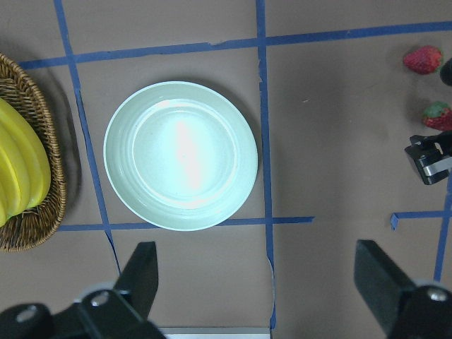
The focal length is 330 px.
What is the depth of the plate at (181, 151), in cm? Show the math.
Actual size ≈ 19.6 cm
Edges: (104, 156), (257, 156)
Size in pixels = 257 − 104 = 153 px
Distance from the camera = focal length × actual size / size in pixels = 330 × 19.6 / 153 = 42.3 cm
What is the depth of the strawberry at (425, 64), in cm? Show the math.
Actual size ≈ 3.0 cm
Edges: (418, 49), (430, 73)
Size in pixels = √((430 − 418)² + (73 − 49)²) = 27 px
Distance from the camera = focal length × actual size / size in pixels = 330 × 3.0 / 27 = 36.7 cm
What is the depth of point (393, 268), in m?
0.117
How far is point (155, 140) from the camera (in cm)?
42.8
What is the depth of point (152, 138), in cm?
42.8
